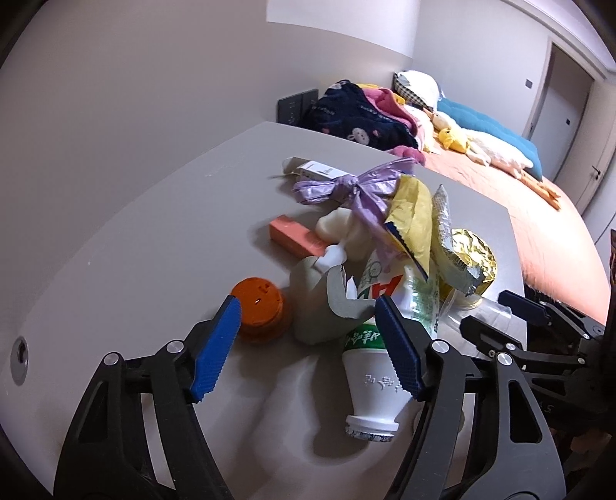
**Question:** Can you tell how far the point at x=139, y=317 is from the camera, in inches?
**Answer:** 6.1 in

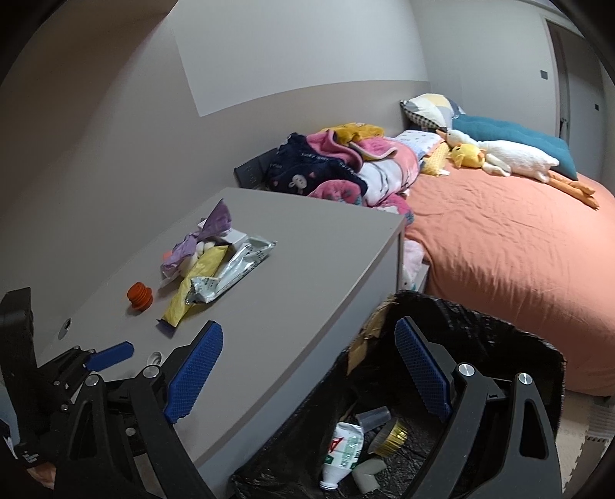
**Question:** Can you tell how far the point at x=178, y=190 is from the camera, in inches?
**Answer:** 20.1 in

